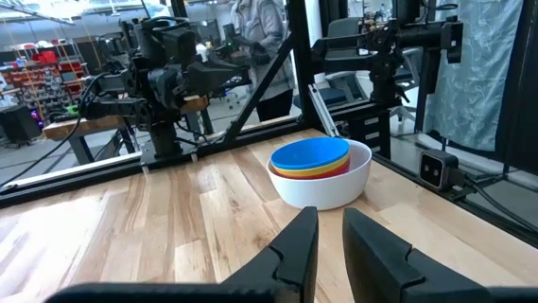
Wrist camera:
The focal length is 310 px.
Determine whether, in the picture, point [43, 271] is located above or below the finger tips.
below
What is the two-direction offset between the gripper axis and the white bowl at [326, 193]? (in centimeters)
right by 1.8 cm; down by 11.2 cm
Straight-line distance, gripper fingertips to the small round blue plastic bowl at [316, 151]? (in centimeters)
41.3 cm
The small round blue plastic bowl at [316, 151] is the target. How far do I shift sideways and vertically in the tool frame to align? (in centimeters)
right by 0.7 cm; down by 8.7 cm
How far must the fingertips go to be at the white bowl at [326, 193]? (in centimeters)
30.8 cm
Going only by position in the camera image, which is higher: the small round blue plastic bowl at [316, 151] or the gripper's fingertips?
the small round blue plastic bowl at [316, 151]
